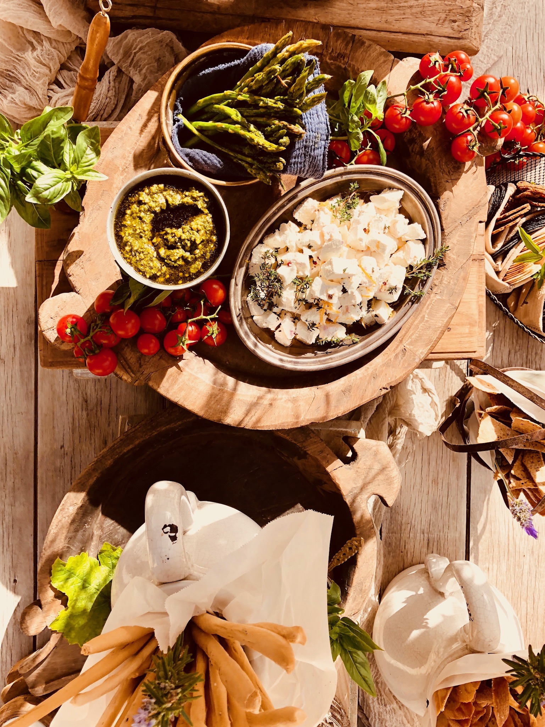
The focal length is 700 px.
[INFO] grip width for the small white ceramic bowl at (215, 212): 10.9 cm
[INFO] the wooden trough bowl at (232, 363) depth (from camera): 71.6 cm
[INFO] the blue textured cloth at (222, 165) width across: 14.6 cm
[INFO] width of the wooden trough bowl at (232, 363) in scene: 37.1 cm
